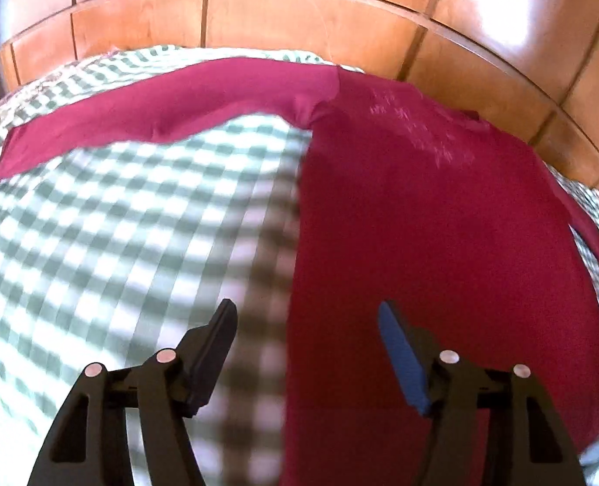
<question>Range to the spot at pixel (157, 318)?</question>
<answer>Somewhere near 124mm.</answer>
<question>which one is more distant the spot at pixel (419, 346) or the spot at pixel (139, 263)</question>
<answer>the spot at pixel (139, 263)</answer>
<question>what is distance between the spot at pixel (181, 249) and the spot at pixel (118, 150)</question>
<answer>I get 128mm.</answer>
<question>Is the spot at pixel (245, 14) nearer the camera than the spot at pixel (118, 150) is? Return a boolean.</question>
<answer>false</answer>
<question>Estimate the distance between the camera and the spot at pixel (302, 119).</question>
<answer>224mm, roughly.</answer>
<question>What's the distance from my viewpoint to the spot at pixel (181, 249)?</question>
<answer>151mm or so.</answer>
<question>Measure how far the spot at pixel (302, 119) and the spot at pixel (157, 318) are from each other.</question>
<answer>Roughly 197mm.</answer>
